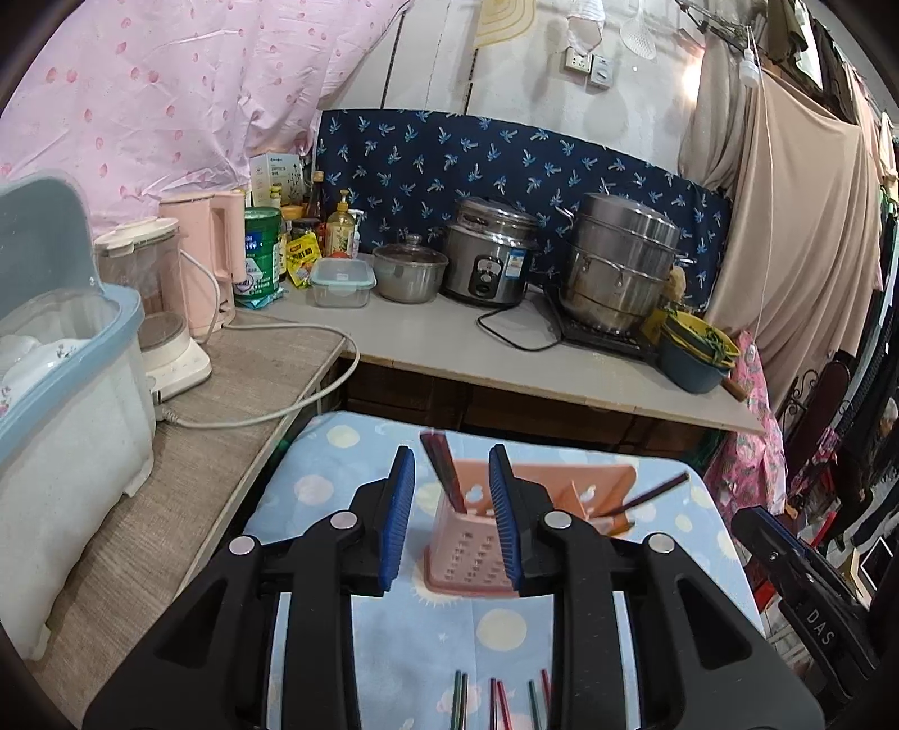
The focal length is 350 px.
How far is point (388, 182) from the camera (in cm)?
100.9
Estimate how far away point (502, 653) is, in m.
0.24
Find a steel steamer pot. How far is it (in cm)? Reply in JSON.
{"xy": [622, 254], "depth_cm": 68.7}
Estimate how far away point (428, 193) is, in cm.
101.7
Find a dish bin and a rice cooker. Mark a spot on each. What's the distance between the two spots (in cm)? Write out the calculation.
Dish bin: pixel (463, 556), depth ≈ 26.0 cm
Rice cooker: pixel (491, 239), depth ≈ 79.1 cm
Gap across the image ≈ 47.1 cm
Depth gap = 79.1 - 26.0 = 53.1 cm
Distance = √(gap across the image² + depth gap²) = √(47.1² + 53.1²) = 71.0 cm
